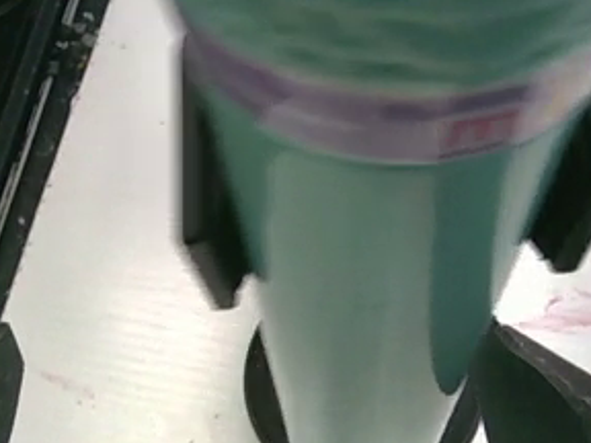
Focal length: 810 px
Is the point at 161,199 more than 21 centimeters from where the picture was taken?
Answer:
Yes
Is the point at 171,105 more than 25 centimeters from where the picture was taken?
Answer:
Yes
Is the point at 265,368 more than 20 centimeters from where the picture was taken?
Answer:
Yes
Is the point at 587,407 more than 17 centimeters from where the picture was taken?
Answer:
No
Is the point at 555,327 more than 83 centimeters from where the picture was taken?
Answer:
No
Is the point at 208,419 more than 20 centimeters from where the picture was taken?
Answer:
Yes
